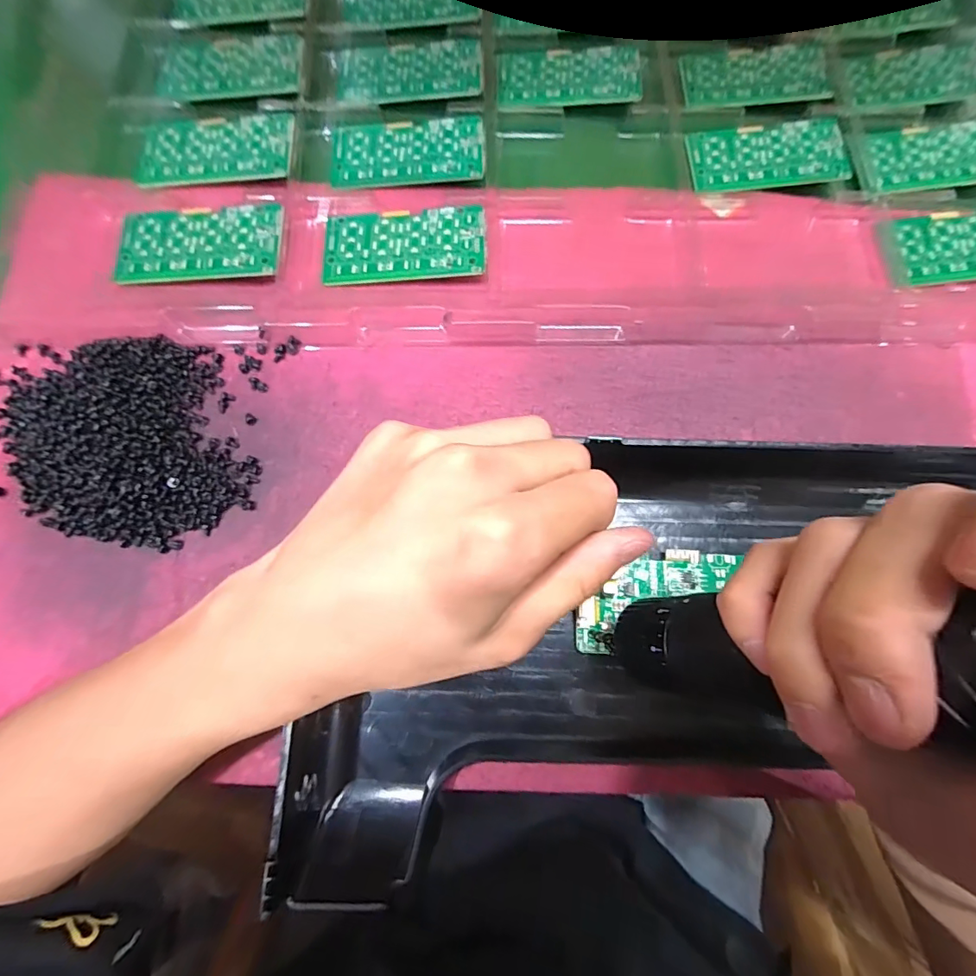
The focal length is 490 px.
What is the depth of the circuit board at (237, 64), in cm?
32.0
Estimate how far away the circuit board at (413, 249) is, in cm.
28.6
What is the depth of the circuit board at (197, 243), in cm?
28.0
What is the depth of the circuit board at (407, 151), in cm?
30.1
